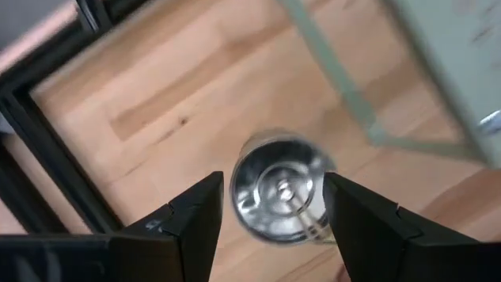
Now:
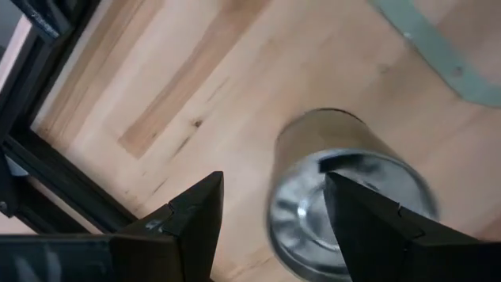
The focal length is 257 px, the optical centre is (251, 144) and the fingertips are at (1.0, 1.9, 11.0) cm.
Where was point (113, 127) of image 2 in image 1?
[109, 110]
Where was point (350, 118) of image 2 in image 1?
[298, 136]
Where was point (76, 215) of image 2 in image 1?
[44, 181]
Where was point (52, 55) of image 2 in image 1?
[83, 41]
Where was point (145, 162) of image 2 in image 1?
[128, 145]
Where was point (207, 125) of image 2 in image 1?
[191, 124]
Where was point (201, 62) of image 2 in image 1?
[199, 76]
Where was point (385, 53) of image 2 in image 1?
[326, 101]
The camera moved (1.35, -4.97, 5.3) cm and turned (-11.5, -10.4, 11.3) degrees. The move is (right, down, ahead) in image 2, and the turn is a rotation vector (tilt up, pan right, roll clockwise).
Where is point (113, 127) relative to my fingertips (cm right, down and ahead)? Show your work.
Match in image 1: (109, 110)
Lens distortion: small
Corrected for the turn = (109, 110) rotated by (11.5, 10.4, -11.3) degrees = (152, 84)
Shift in y = 84 - 127 = -43 px
Pixels from centre = 84 - 144 = -60 px
Depth = (focal length * move down - pixels from centre * move ahead) / shift = (257 * (-4.97) - (-60) * 5.3) / (-43) = (-1277.29 - (-318)) / (-43) = -959.29 / (-43) = 22.3 cm
Right of the camera = (x - centre x) * depth / focal length = (113 - 251) * 22.3 / 257 = -12.0 cm
Down from the camera = (y - centre y) * depth / focal length = (127 - 144) * 22.3 / 257 = -1.5 cm
From the fingertips = (right, down, depth) - fingertips = (-12.0, -1.5, 22.3) - (1.0, 1.9, 11.0) = (-13.0, -3.4, 11.3) cm
Between the fingers? no
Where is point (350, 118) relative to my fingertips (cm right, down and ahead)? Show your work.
Match in image 1: (298, 136)
Lens distortion: small
Corrected for the turn = (298, 136) rotated by (11.5, 10.4, -11.3) degrees = (343, 67)
Shift in y = 67 - 118 = -51 px
Pixels from centre = 67 - 144 = -77 px
Depth = (focal length * move down - pixels from centre * move ahead) / shift = (257 * (-4.97) - (-77) * 5.3) / (-51) = (-1277.29 - (-408.1)) / (-51) = -869.19 / (-51) = 17.0 cm
Right of the camera = (x - centre x) * depth / focal length = (350 - 251) * 17.0 / 257 = 6.5 cm
Down from the camera = (y - centre y) * depth / focal length = (118 - 144) * 17.0 / 257 = -1.7 cm
From the fingertips = (right, down, depth) - fingertips = (6.5, -1.7, 17.0) - (1.0, 1.9, 11.0) = (5.5, -3.6, 6.0) cm
Between the fingers? no
